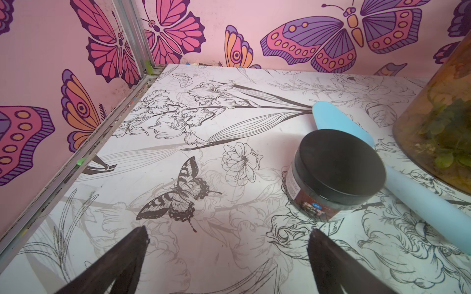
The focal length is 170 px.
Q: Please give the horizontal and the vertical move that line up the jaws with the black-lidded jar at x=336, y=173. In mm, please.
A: right by 89 / up by 7
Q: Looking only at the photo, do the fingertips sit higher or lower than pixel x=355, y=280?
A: Higher
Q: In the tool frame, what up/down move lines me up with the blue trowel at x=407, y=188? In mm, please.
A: down by 25
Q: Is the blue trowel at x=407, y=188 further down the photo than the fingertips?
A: Nope
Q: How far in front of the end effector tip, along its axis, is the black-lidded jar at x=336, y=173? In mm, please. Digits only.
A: 48
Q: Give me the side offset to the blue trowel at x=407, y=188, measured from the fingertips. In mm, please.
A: right by 183
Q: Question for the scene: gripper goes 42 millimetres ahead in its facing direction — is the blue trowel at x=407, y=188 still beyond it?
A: Yep
